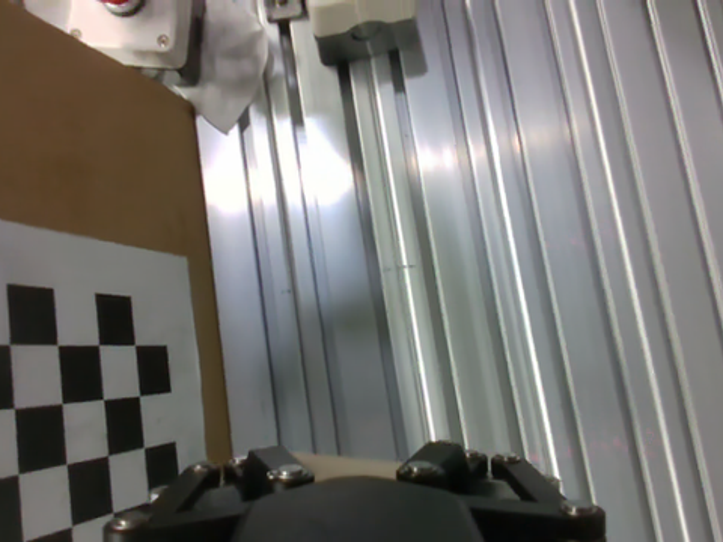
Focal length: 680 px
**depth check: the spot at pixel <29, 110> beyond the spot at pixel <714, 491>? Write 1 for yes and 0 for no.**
0

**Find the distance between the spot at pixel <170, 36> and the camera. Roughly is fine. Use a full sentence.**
In this image, the depth of the spot at pixel <170, 36> is roughly 0.45 m.

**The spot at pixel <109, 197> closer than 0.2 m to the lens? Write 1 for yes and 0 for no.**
0

